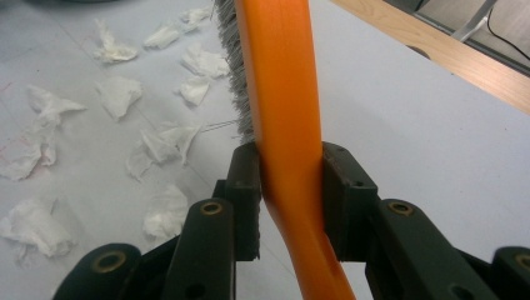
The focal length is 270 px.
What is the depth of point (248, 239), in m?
0.077
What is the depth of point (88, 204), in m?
0.218
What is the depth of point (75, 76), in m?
0.287
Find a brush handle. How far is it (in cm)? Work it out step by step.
Location: (281, 106)
Edges: (261, 155), (321, 145)
Apparent size = √((321 − 261)² + (155 − 145)²) = 61 px
Physical size ≈ 2.1 cm
Depth = focal length × physical size ÷ apparent size = 270 × 2.1 ÷ 61 = 9.3 cm
